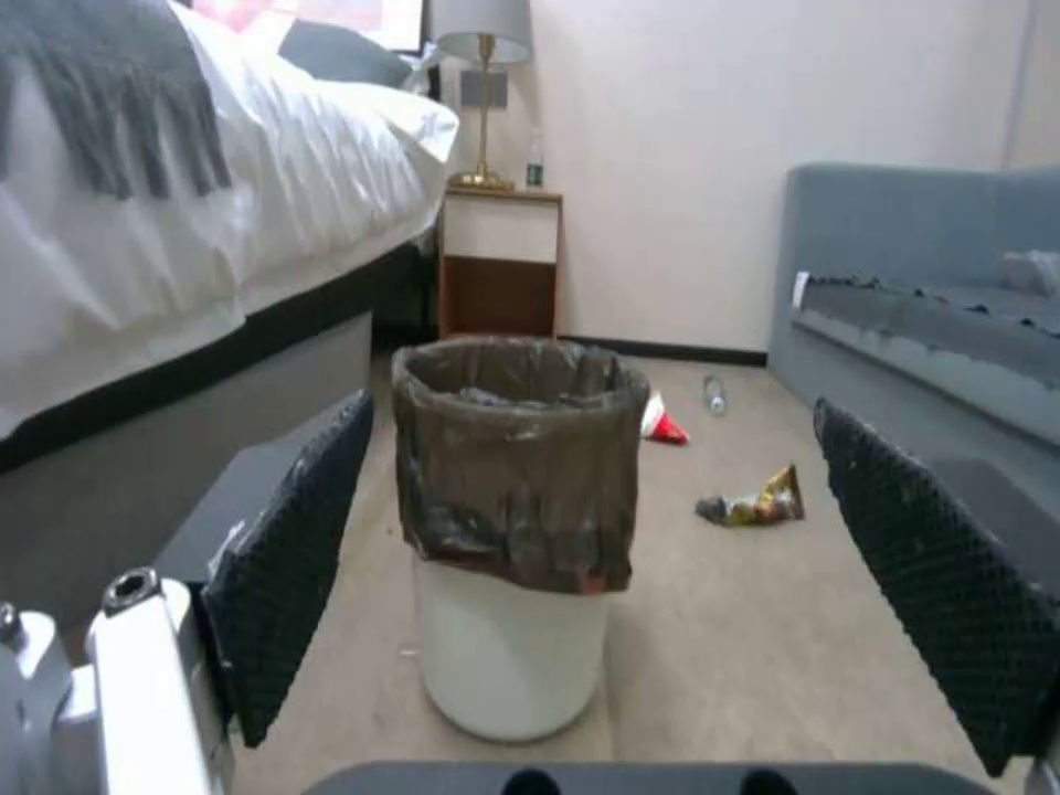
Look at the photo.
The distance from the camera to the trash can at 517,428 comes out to 41.9 centimeters.
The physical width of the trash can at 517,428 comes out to 20.1 centimeters.
